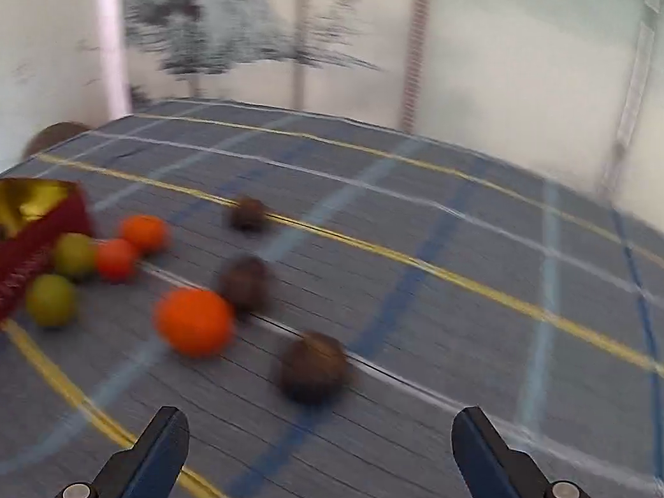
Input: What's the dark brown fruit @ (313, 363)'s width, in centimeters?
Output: Roughly 3.8 cm.
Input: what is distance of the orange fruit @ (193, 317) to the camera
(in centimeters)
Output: Roughly 20.1 cm.
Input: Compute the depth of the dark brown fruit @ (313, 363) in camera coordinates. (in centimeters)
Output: Roughly 18.9 cm.
